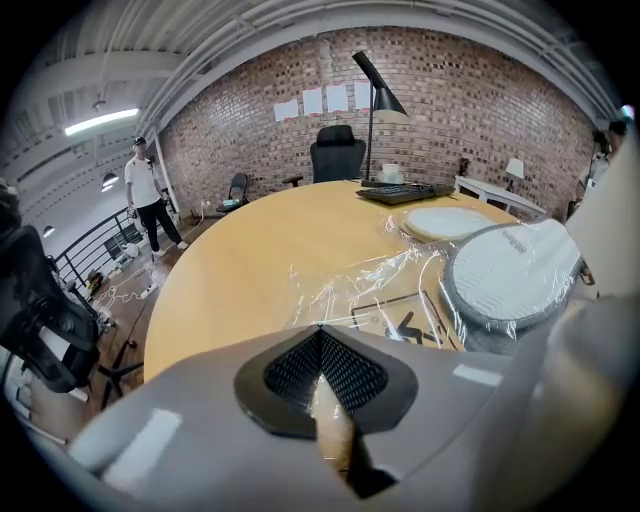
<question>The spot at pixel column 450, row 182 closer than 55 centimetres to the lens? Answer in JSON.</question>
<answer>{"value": false}</answer>
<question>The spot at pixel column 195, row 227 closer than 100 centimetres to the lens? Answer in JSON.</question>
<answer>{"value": false}</answer>
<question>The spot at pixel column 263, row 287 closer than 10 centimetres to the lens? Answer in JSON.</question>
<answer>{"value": false}</answer>
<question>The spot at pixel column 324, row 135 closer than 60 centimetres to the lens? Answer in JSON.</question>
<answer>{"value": false}</answer>
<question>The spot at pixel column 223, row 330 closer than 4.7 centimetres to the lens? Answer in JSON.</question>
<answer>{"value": false}</answer>
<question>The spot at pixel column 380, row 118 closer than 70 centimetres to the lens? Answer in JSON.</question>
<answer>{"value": false}</answer>
